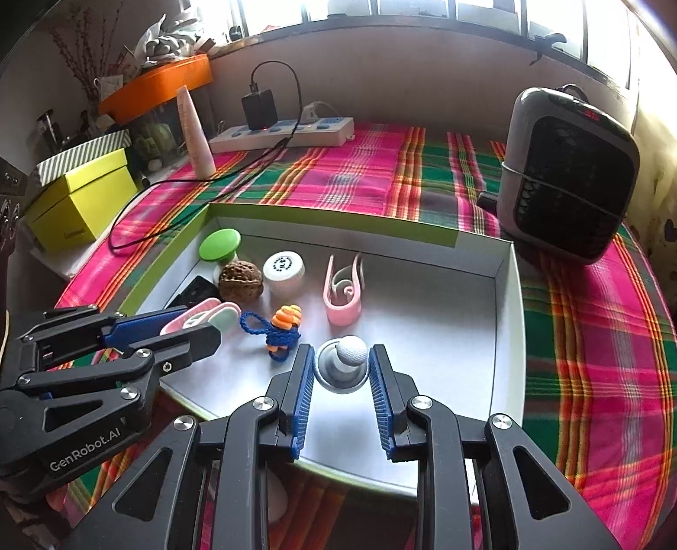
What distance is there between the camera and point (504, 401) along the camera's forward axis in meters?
0.100

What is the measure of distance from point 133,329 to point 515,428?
0.175m

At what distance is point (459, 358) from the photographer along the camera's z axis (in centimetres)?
13.4

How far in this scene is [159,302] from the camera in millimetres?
175

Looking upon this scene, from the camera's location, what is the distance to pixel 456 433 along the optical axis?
6.1cm

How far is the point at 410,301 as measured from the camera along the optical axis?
16.3 cm

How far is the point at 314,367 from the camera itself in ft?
0.366

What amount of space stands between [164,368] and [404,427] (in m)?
0.101

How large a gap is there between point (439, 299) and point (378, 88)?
0.439 meters

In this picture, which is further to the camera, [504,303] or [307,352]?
[504,303]

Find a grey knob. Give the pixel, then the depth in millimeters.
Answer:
(343, 368), 105 millimeters

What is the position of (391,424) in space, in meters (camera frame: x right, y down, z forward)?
(0.016, 0.045, 0.070)

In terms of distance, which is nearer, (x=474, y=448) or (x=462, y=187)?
(x=474, y=448)

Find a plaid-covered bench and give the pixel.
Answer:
(601, 342)

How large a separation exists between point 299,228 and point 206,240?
0.234 feet

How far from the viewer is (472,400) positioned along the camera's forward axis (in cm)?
11.7

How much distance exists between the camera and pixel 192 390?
0.135 m

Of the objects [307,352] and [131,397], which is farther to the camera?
[307,352]

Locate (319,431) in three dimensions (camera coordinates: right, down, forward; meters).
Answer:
(-0.010, 0.078, 0.117)
